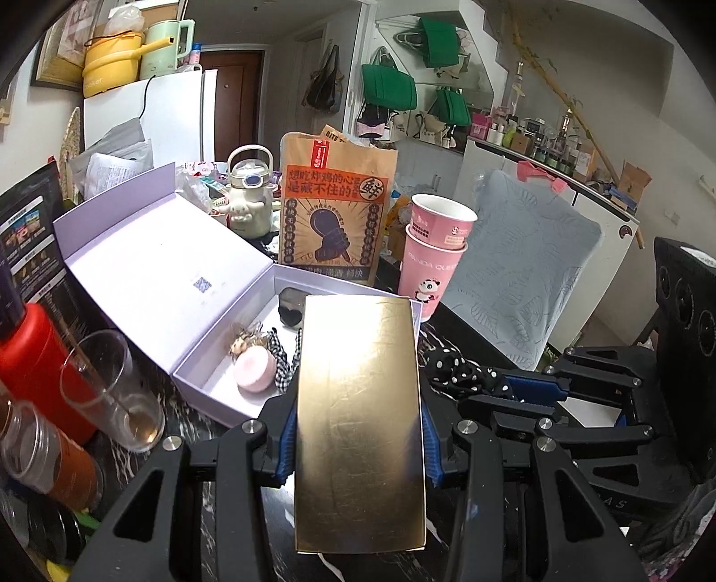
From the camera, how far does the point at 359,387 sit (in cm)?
9.2

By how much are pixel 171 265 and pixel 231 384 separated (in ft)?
0.536

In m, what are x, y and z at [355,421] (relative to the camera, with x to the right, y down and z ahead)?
(0.000, 0.040, 0.086)

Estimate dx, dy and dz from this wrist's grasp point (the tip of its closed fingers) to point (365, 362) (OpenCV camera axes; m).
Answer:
(0.003, -0.014, -0.033)

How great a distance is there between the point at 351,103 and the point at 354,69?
27.5cm

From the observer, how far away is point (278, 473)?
0.211 feet

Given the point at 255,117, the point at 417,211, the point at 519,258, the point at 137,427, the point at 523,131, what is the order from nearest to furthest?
the point at 137,427, the point at 417,211, the point at 519,258, the point at 523,131, the point at 255,117

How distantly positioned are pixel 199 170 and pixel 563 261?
3.869ft

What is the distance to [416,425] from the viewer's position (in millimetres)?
87

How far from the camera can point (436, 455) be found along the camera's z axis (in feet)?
0.227

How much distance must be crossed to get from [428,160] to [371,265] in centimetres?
210.2

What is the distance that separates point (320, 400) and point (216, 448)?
39 millimetres

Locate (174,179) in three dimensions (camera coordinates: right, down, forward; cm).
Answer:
(-29.4, -19.8, 33.7)

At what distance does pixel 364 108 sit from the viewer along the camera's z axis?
1.618 meters

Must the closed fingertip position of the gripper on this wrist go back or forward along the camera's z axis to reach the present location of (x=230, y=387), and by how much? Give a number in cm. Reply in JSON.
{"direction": "forward", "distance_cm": 14.9}

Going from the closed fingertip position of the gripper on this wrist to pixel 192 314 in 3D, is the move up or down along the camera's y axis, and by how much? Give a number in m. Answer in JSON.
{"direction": "up", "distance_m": 0.022}

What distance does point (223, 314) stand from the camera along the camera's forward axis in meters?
0.291

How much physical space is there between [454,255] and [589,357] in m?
0.225

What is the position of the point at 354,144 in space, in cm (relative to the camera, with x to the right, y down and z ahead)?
(-0.4, -19.8, 30.4)

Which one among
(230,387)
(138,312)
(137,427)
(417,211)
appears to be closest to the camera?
(137,427)

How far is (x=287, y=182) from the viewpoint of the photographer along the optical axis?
320mm

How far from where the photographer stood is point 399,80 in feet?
4.788

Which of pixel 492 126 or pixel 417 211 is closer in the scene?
pixel 417 211

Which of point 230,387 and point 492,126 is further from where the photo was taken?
point 492,126

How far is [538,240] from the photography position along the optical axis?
0.718 metres

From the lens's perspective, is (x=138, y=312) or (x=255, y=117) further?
(x=255, y=117)

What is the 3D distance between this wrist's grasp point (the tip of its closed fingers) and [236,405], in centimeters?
20.2
